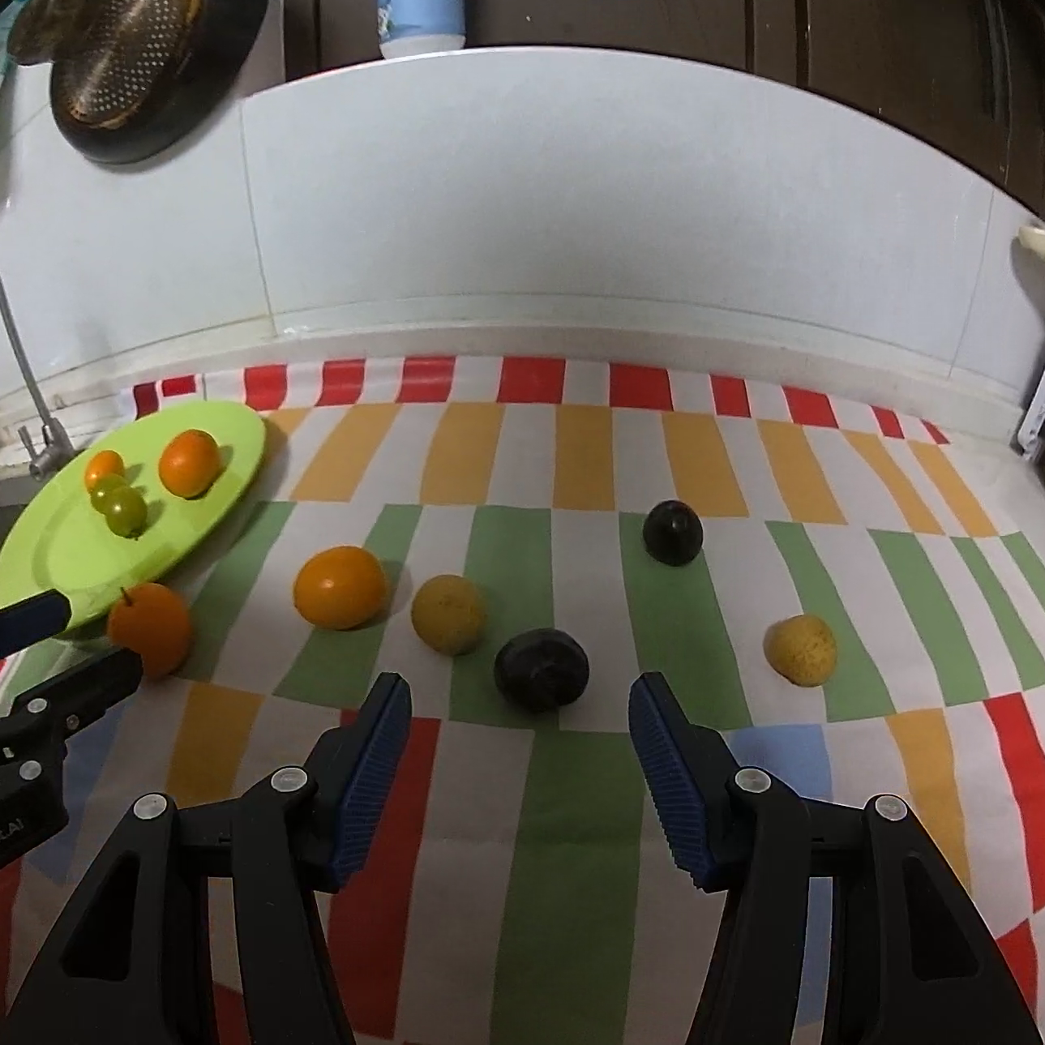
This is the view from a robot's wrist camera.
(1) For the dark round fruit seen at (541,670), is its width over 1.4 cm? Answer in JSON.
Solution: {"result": true}
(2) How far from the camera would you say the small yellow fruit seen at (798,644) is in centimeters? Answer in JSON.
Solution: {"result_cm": 15.9}
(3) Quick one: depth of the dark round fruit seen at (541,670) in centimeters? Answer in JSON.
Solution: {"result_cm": 15.3}
